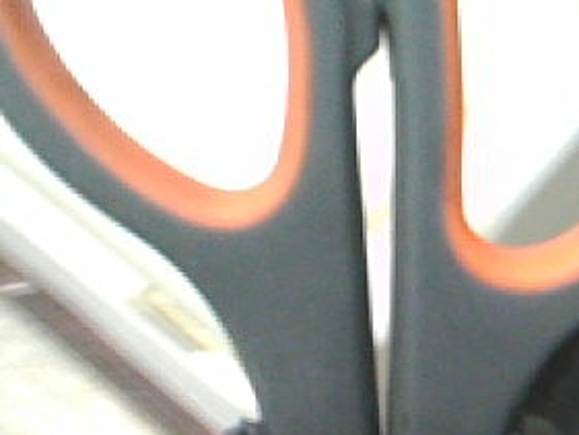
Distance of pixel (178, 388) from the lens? Estimated at 256 mm.
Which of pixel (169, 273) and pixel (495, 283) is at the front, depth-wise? That's pixel (495, 283).
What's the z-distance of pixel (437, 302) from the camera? Somewhere near 112 mm.
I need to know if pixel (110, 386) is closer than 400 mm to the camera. Yes
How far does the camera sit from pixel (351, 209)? 111 mm or so.
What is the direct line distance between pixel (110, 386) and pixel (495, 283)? approx 244 mm
